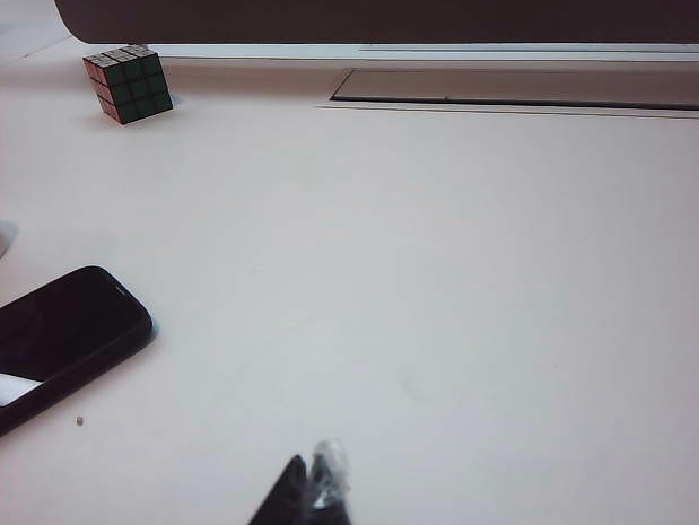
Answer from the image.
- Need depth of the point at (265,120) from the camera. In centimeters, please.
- Relative to the camera, the point at (265,120) sits at a depth of 52.3 centimeters.
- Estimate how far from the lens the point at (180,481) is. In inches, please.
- The point at (180,481) has a depth from the camera of 8.6 inches.
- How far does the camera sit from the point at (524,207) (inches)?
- The z-distance from the camera to the point at (524,207) is 14.3 inches.
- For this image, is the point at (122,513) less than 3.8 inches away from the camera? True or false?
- False.
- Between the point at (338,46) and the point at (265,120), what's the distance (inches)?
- The segment joining the point at (338,46) and the point at (265,120) has a length of 8.9 inches.
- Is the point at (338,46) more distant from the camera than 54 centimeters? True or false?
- True.
